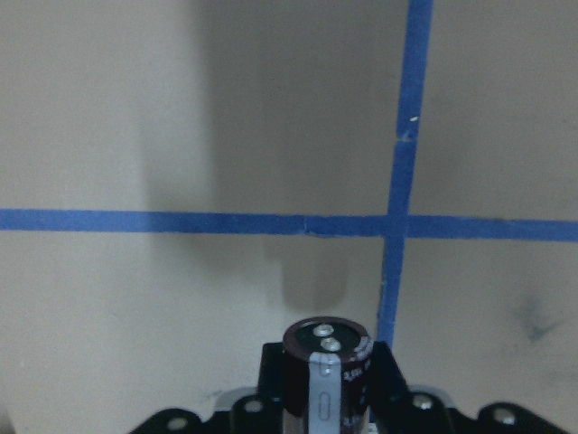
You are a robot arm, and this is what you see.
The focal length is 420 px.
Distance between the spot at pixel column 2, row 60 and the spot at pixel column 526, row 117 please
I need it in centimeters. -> 22.0
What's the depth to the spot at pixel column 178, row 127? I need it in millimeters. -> 175
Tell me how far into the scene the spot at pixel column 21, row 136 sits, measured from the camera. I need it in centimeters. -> 17.3
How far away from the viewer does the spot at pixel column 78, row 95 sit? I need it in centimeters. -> 17.0
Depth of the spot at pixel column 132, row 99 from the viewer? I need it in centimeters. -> 17.2
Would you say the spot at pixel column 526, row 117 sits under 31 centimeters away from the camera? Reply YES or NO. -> YES
